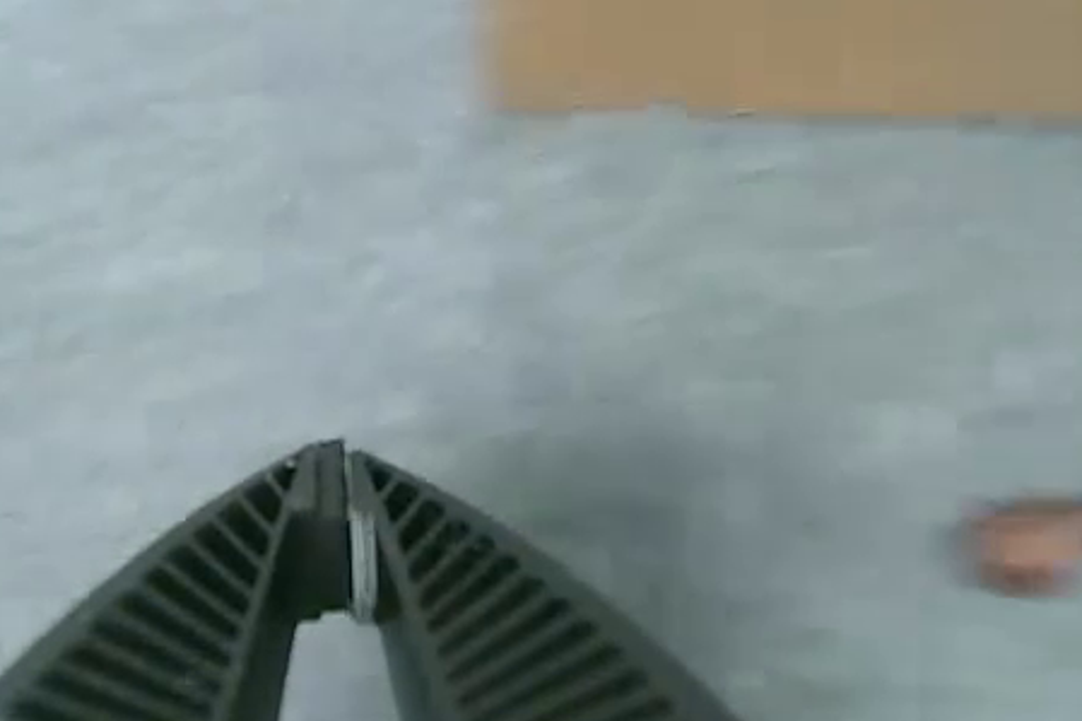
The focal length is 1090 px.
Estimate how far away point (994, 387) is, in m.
0.219
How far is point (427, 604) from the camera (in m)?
0.100
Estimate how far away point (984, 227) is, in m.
0.231
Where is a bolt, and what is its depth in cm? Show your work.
Location: (1075, 536)
Opposite edges: (1067, 496), (1080, 577)
Span in the image = sqrt((1080 - 1067)**2 + (577 - 496)**2) = 82 px
Physical span ~ 1.5 cm
Distance from the camera = focal length * physical span / span in the image = 1090 * 1.5 / 82 = 19.9 cm
